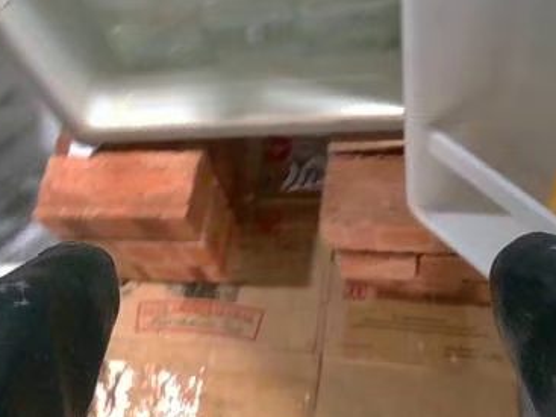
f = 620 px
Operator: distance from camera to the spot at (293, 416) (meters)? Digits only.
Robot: 0.752
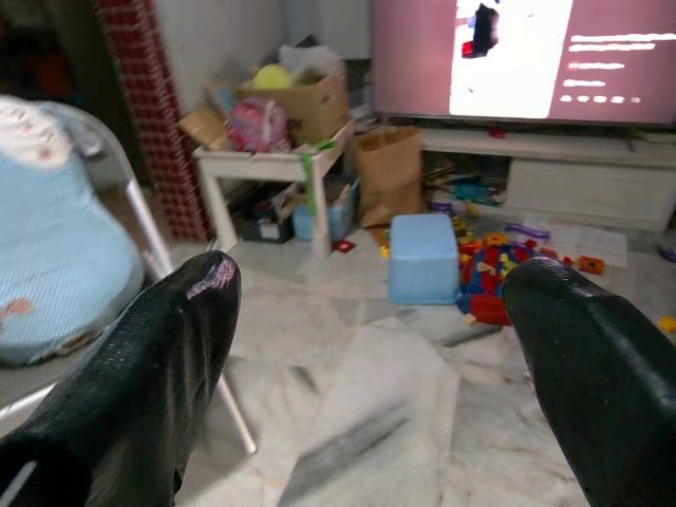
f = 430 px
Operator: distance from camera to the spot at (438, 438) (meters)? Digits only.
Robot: 0.980
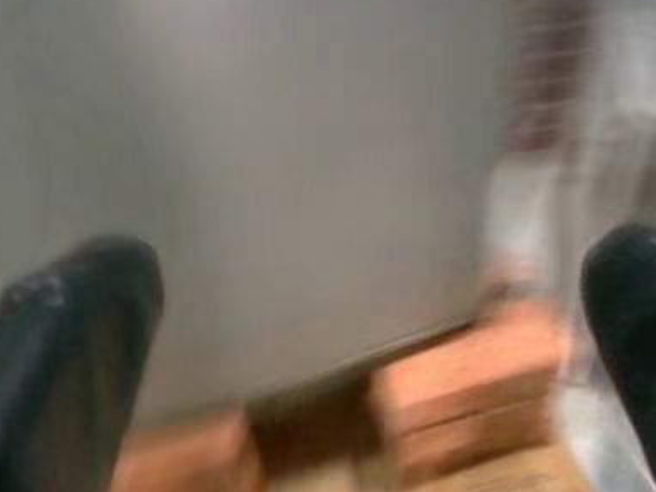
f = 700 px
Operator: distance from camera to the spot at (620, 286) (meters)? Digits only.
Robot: 0.088
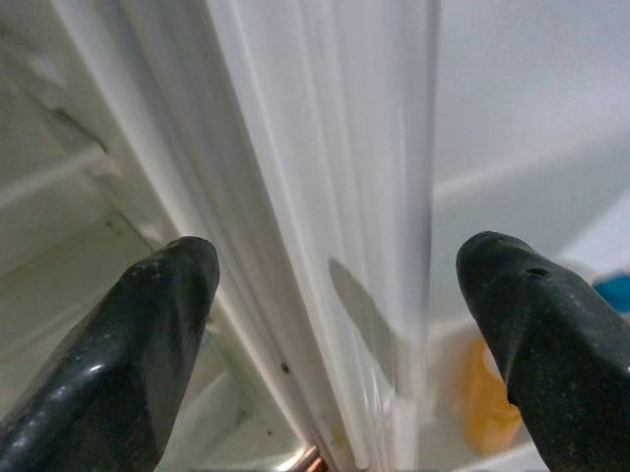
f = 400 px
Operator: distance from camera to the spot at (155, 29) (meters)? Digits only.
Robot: 0.123
